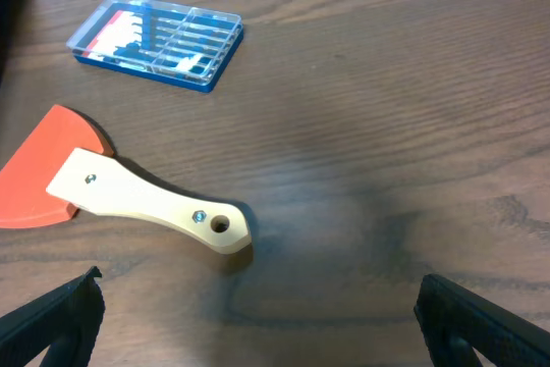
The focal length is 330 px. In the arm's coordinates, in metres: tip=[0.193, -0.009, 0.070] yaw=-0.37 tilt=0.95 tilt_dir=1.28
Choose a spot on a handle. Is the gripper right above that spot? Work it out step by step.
Handle: pixel (93, 182)
Where the gripper would land: (274, 331)
Error right in the picture ≈ -0.109 m
Error up in the picture ≈ 0.081 m
Picture right, in the arm's axes = (cos(yaw), sin(yaw)) = (cos(-0.37), sin(-0.37)) = (0.932, -0.362)
Picture up, in the arm's axes = (-sin(yaw), cos(yaw)) = (0.362, 0.932)
Move = error right × picture right + error up × picture up = -0.109 × (0.932, -0.362) + 0.081 × (0.362, 0.932) = (-0.072, 0.115) m
Target = tip + move = (0.193, -0.009) + (-0.072, 0.115) = (0.121, 0.106) m
Distance to move = √((-0.072)² + 0.115²) = 0.136 m
Lined up (within 0.02 m)? 0.136 ≥ 0.02, so no
